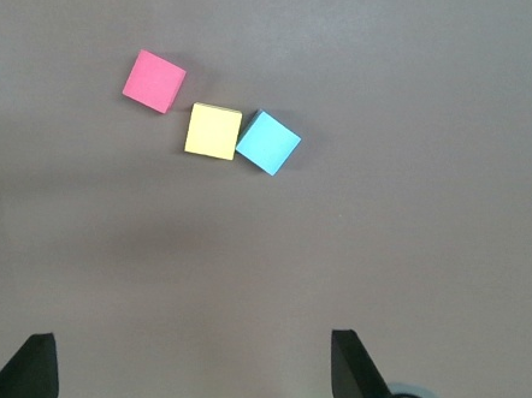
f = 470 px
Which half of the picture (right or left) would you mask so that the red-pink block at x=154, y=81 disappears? left
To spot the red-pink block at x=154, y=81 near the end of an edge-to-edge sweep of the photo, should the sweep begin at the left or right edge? right
